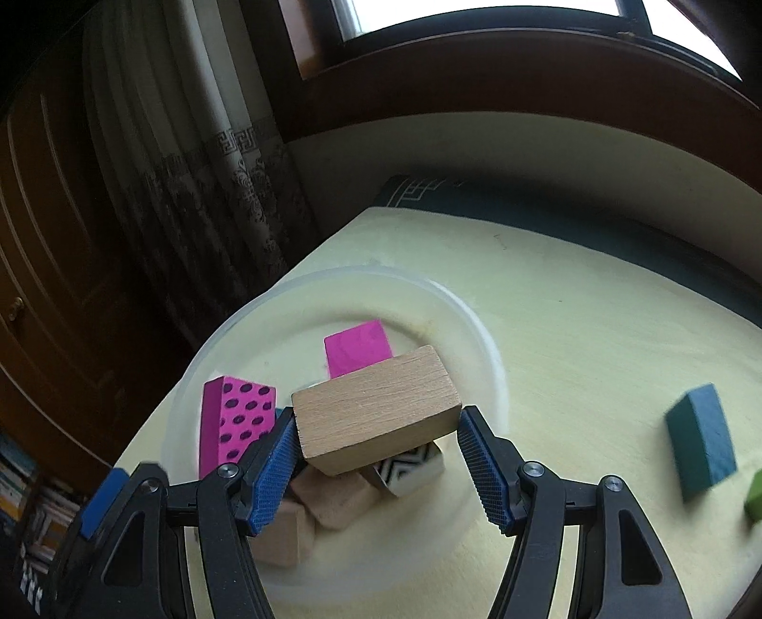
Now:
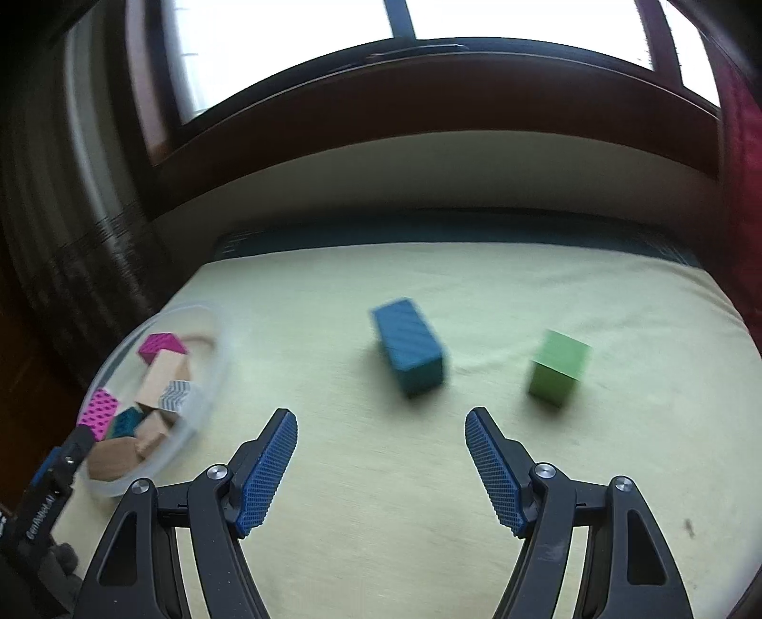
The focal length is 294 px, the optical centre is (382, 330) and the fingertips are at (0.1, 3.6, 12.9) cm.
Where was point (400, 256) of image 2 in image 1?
[654, 294]
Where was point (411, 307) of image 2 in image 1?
[717, 399]
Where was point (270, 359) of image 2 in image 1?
[532, 402]
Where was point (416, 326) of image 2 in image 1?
[723, 429]
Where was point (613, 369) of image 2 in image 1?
out of view
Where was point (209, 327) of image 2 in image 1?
[412, 311]
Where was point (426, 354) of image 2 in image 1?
[727, 468]
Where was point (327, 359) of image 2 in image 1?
[612, 428]
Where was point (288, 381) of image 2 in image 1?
[569, 449]
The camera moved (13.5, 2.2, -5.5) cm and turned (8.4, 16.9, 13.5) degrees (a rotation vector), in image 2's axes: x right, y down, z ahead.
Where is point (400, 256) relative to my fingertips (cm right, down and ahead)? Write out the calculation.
In image 1: (654, 294)
Lens distortion: too large to triangulate
Depth by eye ≈ 29.1 cm
Right of the camera ≈ 1.8 cm
Down from the camera ≈ -7.5 cm
Offset = (right, down, depth) - fingertips = (1.8, -7.5, 29.1) - (0.1, 3.6, 12.9) = (1.7, -11.1, 16.2) cm
If I closed now, would that point be between the fingertips? no
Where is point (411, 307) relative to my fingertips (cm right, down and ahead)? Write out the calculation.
In image 1: (717, 399)
Lens distortion: too large to triangulate
Depth by eye ≈ 18.7 cm
Right of the camera = (x - centre x) × depth / focal length = (411 - 382) × 18.7 / 294 = 1.8 cm
Down from the camera = (y - centre y) × depth / focal length = (307 - 330) × 18.7 / 294 = -1.5 cm
Offset = (right, down, depth) - fingertips = (1.8, -1.5, 18.7) - (0.1, 3.6, 12.9) = (1.7, -5.1, 5.8) cm
If I closed now, would that point be between the fingertips? no
